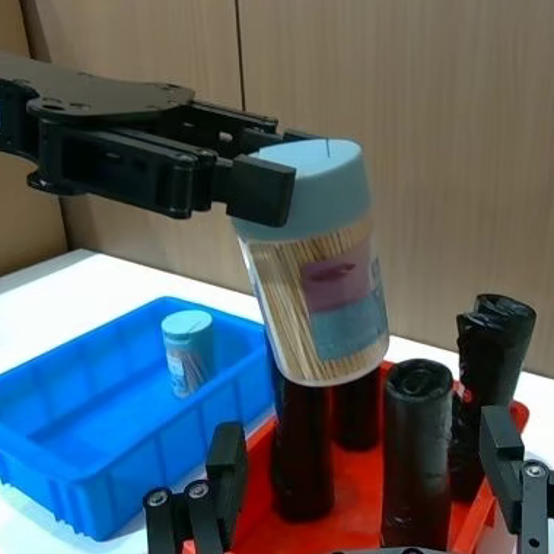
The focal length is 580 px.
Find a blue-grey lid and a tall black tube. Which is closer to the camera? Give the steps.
Blue-grey lid: pixel (182, 324), depth ≈ 56.2 cm
Tall black tube: pixel (419, 385), depth ≈ 33.5 cm
Comparison: 33.5 < 56.2
Answer: tall black tube
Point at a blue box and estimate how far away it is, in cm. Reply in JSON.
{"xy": [85, 426], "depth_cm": 54.5}
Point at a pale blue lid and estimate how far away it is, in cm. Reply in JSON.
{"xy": [331, 184], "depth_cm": 18.3}
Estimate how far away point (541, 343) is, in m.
0.62
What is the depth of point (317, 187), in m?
0.18
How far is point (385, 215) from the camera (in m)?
0.67
